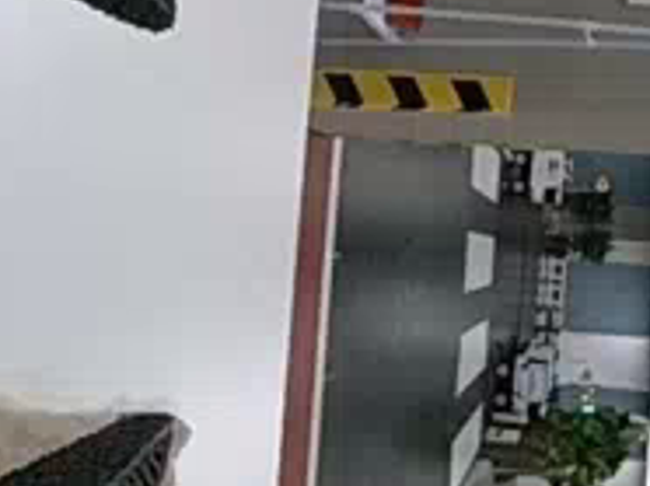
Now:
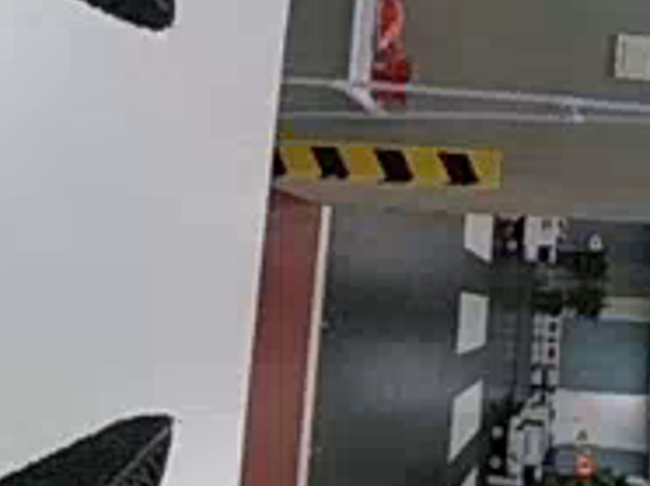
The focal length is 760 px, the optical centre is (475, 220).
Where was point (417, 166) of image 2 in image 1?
[431, 93]
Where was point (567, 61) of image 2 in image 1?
out of view
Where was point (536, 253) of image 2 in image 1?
[542, 195]
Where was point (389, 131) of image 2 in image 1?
[403, 58]
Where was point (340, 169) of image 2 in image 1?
[354, 97]
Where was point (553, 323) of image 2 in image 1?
[559, 265]
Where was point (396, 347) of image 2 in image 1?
[406, 283]
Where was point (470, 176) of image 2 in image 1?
[482, 103]
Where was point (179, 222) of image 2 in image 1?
[240, 78]
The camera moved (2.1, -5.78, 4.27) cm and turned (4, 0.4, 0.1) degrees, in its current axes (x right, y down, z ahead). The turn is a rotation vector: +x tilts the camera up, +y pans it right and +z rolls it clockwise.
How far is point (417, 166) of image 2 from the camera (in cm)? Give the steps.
Match in image 1: (431, 93)
Lens distortion: small
With the camera's turn undone = (431, 93) rotated by (-4, -0.4, -0.1) degrees = (426, 147)
Shift in y = 147 - 166 = -19 px
Pixels from centre = 147 - 220 = -73 px
Depth = (focal length × move down - pixels from centre × move ahead) / shift = (760 × (-5.78) - (-73) × 4.27) / (-19) = (-4392.8 - (-311.71)) / (-19) = -4081.09 / (-19) = 214.8 cm
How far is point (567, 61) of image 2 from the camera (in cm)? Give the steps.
Match in image 1: out of view, so can't triangulate
Estimated depth ≈ 211.9 cm
